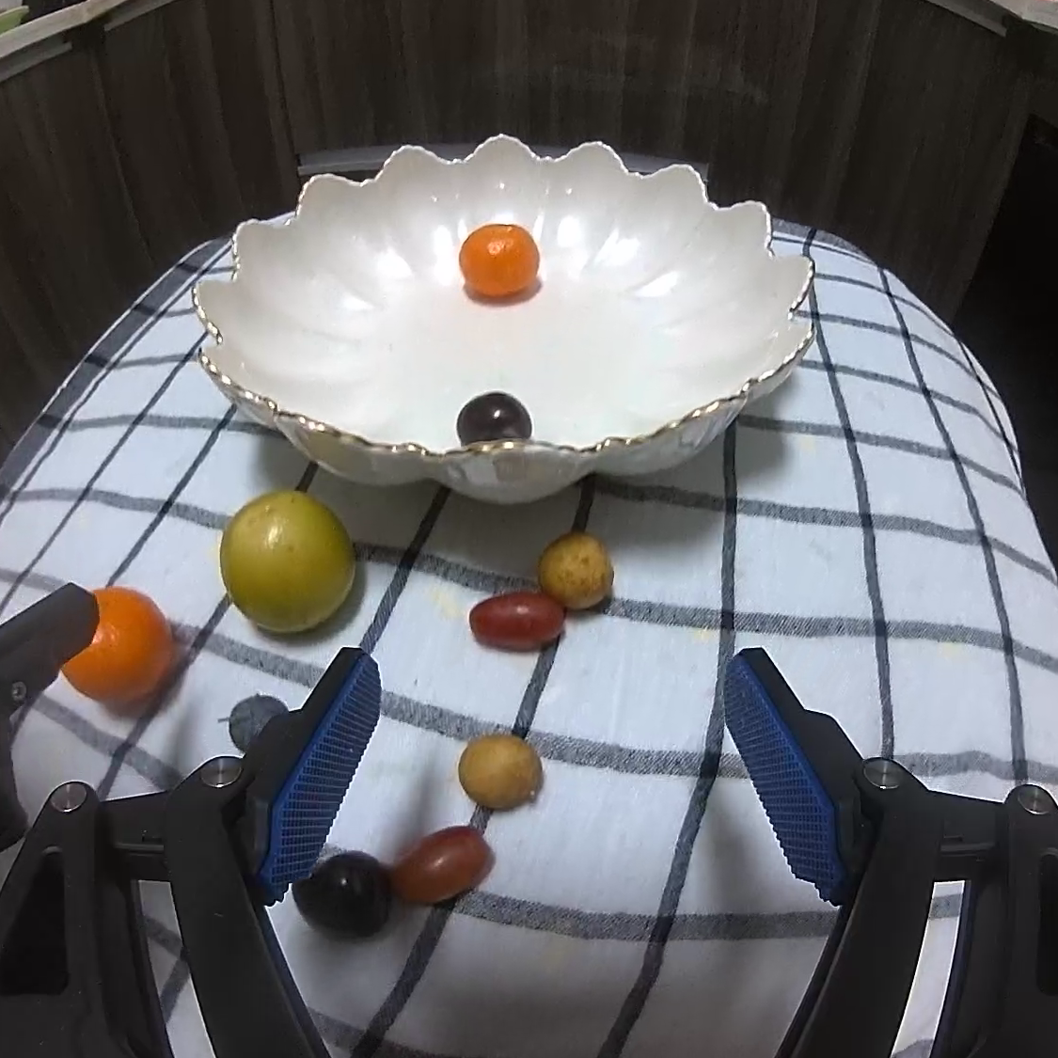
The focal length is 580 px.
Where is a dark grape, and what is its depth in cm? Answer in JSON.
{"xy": [488, 419], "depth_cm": 22.0}
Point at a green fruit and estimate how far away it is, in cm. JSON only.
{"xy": [285, 551], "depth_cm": 16.8}
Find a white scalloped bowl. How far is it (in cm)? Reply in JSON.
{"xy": [347, 334], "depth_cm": 28.9}
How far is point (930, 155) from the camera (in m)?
0.53
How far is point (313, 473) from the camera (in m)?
0.24
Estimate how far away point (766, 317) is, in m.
0.24
